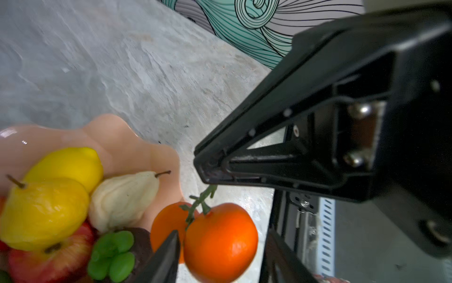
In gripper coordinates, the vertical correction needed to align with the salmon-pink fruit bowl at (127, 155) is 31 millimeters down.
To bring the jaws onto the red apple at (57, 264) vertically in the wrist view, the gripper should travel 69 millimeters down.
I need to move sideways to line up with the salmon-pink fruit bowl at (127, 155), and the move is 139 millimeters to the left.
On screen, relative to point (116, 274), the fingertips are higher.
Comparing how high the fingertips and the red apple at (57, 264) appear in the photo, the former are higher.
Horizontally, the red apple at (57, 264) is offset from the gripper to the left.
